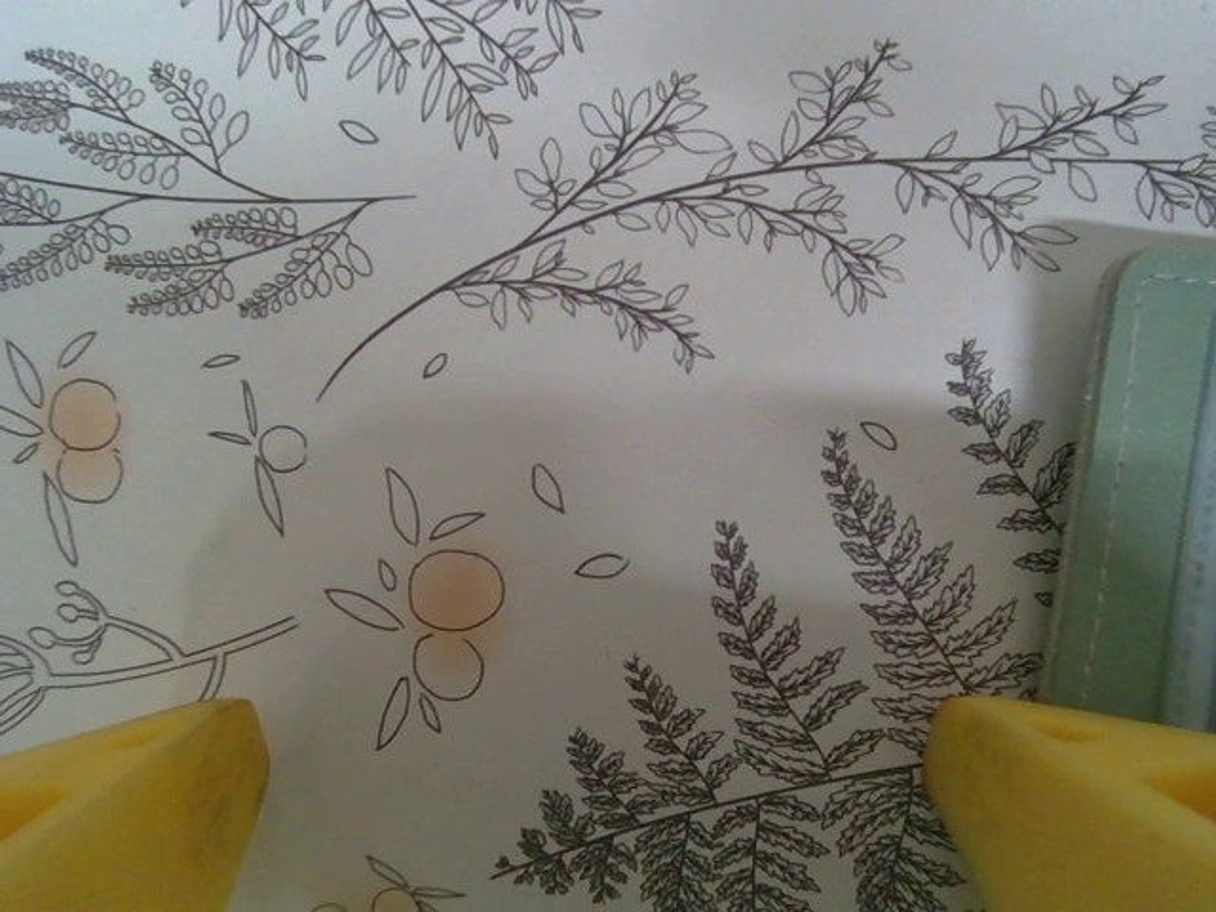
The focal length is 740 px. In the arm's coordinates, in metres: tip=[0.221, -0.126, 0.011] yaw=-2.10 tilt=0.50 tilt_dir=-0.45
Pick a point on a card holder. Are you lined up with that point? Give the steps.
Card holder: at (1140, 494)
Spot straight below the gripper: (629, 724)
Offset right in the image ~ 0.059 m
Offset up in the image ~ 0.028 m
Image right, in the arm's axes = (cos(yaw), sin(yaw)) = (cos(-2.10), sin(-2.10)) = (-0.505, -0.863)
Image up, in the arm's axes = (-sin(yaw), cos(yaw)) = (0.863, -0.505)
Move = offset right * image right + offset up * image up = 0.059 * (-0.505, -0.863) + 0.028 * (0.863, -0.505) = (-0.006, -0.065) m
Goal = tip + move = (0.221, -0.126) + (-0.006, -0.065) = (0.215, -0.191) m
Length of the move = sqrt((-0.006)**2 + (-0.065)**2) = 0.065 m
Lined up (within 0.02 m)? 0.065 >= 0.02, so no
